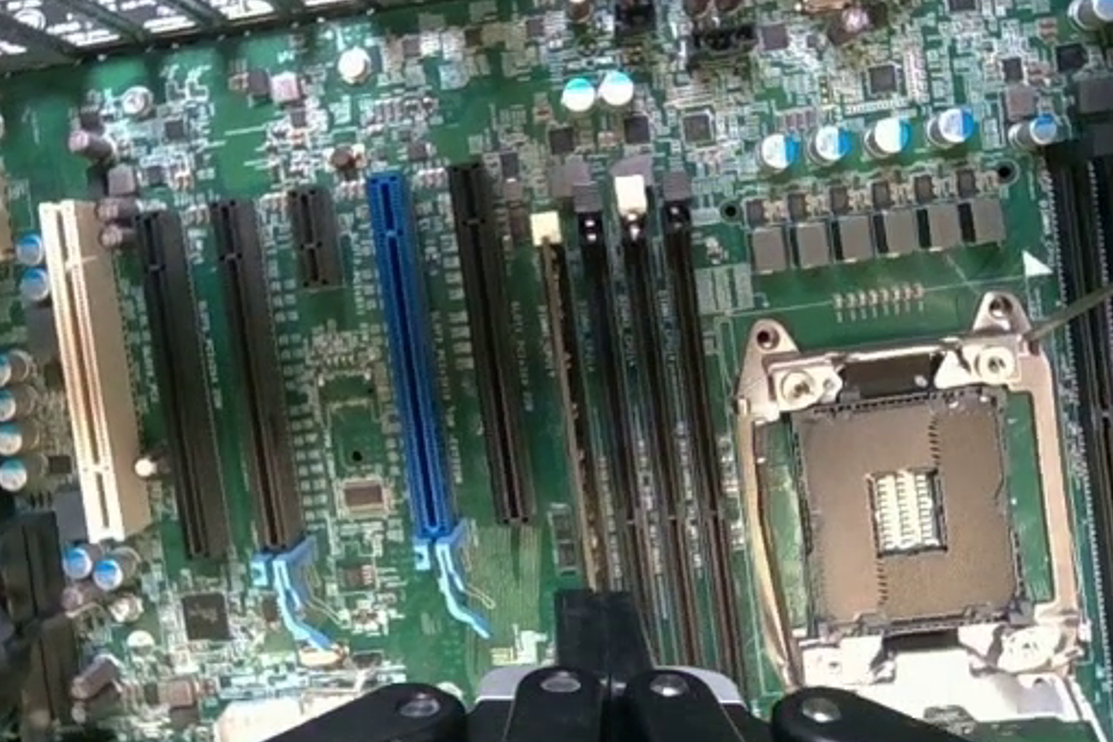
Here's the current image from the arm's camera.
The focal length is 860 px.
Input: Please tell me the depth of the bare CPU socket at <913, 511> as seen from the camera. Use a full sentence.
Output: The bare CPU socket at <913, 511> lies at roughly 21.3cm from the camera.
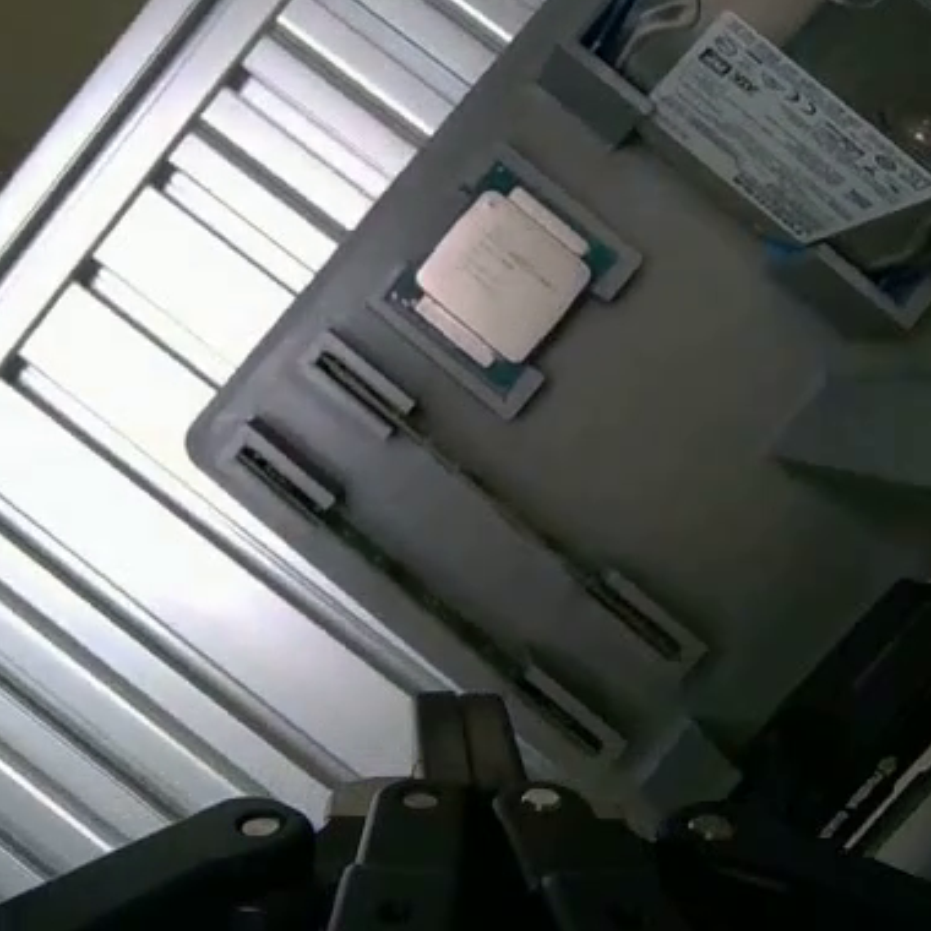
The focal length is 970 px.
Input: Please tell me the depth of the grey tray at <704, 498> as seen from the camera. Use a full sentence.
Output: The grey tray at <704, 498> lies at roughly 29.9cm from the camera.
